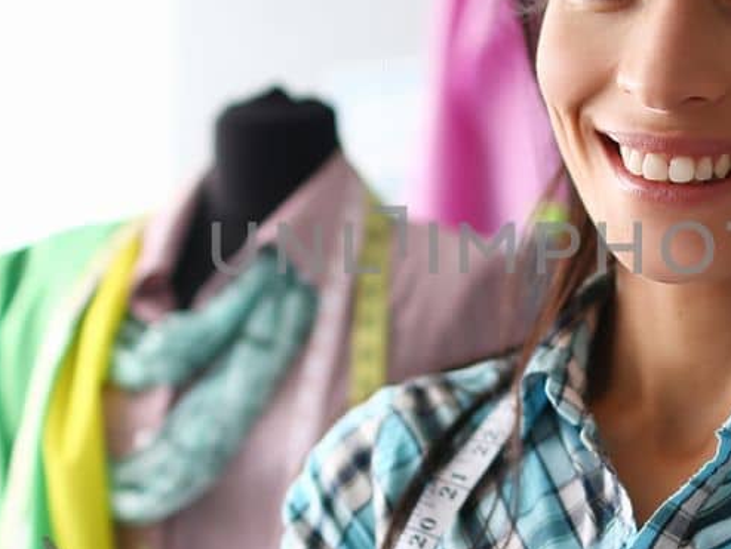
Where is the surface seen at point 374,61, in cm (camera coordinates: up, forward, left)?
(27, 177, -1)

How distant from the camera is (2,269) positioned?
980 mm

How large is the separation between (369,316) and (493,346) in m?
0.10

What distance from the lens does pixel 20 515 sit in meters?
1.00

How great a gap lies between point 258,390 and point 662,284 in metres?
0.44

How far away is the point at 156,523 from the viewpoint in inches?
40.3

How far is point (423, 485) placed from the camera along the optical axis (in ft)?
2.22

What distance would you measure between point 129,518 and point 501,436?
16.2 inches

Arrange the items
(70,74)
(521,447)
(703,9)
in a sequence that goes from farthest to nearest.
(70,74), (521,447), (703,9)

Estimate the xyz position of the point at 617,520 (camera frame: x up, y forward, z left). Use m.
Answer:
(-0.11, 0.63, -0.11)

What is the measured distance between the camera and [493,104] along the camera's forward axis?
1.51 metres

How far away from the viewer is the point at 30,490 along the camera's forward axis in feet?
3.29

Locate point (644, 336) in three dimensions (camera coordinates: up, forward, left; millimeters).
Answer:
(-31, 689, -138)

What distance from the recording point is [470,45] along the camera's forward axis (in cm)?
152

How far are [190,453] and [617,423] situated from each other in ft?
1.34

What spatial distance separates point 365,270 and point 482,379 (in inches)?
13.0

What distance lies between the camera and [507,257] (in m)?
1.07

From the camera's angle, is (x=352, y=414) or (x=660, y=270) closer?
(x=660, y=270)

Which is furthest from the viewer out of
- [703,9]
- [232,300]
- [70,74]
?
[232,300]

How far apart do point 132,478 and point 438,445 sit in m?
0.39

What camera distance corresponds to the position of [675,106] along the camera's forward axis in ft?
1.89

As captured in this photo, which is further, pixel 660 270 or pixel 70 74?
pixel 70 74

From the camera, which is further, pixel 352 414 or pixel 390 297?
pixel 390 297
